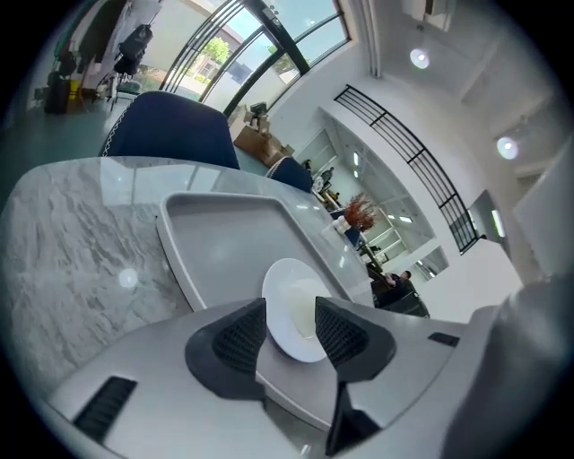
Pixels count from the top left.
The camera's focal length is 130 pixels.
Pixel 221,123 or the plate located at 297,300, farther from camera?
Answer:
pixel 221,123
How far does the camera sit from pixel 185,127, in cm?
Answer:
19.6
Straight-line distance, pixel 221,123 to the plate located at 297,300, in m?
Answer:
0.460
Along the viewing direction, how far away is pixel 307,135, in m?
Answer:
4.196
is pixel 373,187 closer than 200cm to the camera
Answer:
No
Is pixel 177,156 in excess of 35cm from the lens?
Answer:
No
